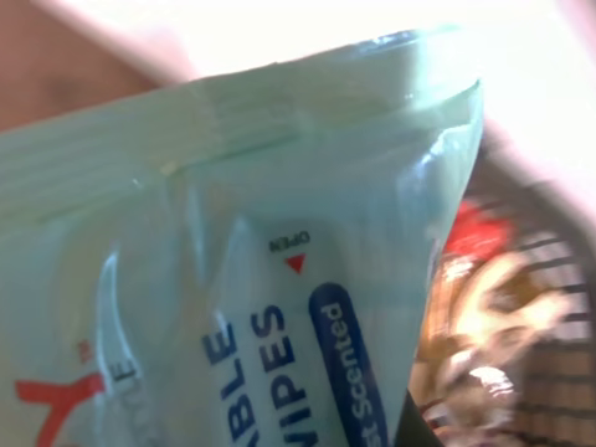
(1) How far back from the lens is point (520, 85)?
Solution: About 16.5 inches.
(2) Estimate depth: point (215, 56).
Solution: About 18.6 inches.
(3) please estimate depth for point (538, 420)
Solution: About 18.7 inches.
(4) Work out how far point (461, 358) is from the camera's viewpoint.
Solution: About 17.9 inches.
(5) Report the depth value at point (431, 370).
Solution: About 17.3 inches.
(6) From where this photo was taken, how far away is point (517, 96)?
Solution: About 16.9 inches.
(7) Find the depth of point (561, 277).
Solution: About 20.4 inches.
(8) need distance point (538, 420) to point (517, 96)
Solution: About 14.3 inches.
